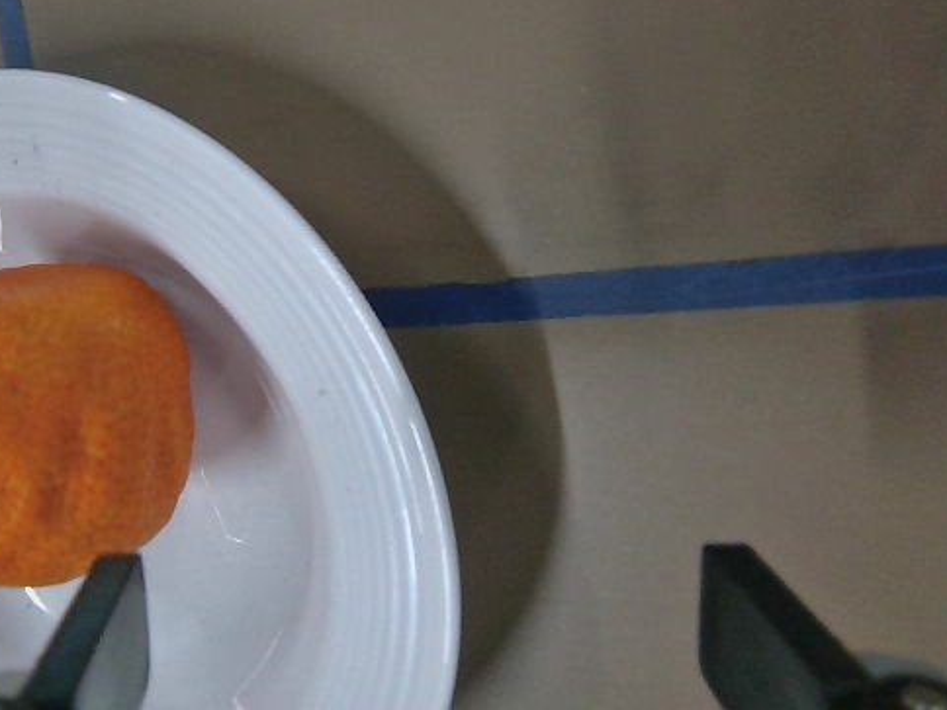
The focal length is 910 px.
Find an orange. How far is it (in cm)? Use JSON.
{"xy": [30, 417], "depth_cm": 18.6}
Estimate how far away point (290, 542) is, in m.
0.228
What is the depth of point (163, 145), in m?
0.199
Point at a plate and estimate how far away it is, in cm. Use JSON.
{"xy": [304, 583], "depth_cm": 22.4}
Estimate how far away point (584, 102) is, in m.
0.191
